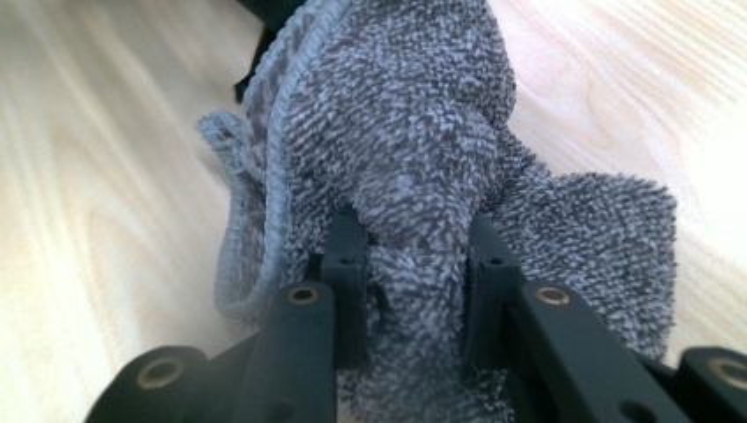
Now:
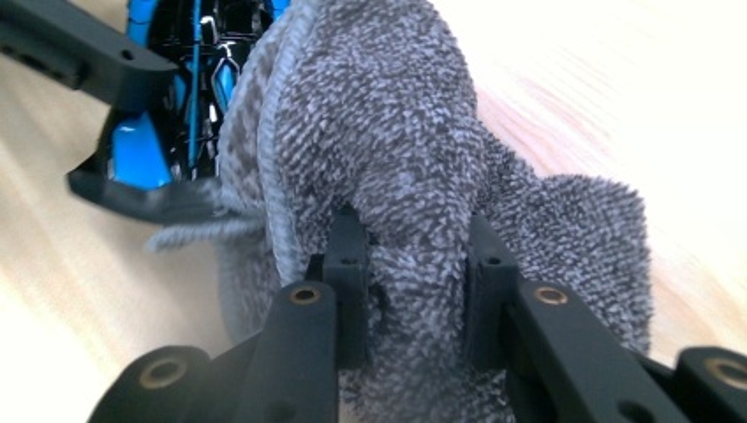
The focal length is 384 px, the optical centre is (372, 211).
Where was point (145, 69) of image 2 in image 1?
moved
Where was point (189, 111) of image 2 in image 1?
moved
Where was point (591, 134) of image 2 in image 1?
[716, 101]
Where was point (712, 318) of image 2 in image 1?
out of view
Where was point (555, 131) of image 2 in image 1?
[677, 95]
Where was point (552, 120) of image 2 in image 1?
[674, 85]
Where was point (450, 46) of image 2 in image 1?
moved
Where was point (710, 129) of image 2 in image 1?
out of view
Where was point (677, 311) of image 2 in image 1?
out of view
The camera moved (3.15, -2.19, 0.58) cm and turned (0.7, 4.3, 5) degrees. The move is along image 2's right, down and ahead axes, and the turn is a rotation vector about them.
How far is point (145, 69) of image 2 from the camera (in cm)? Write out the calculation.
Match in image 1: it moved, so can't triangulate
Estimated depth ≈ 9.9 cm
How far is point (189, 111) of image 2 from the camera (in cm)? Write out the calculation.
Match in image 1: it moved, so can't triangulate
Estimated depth ≈ 11.6 cm
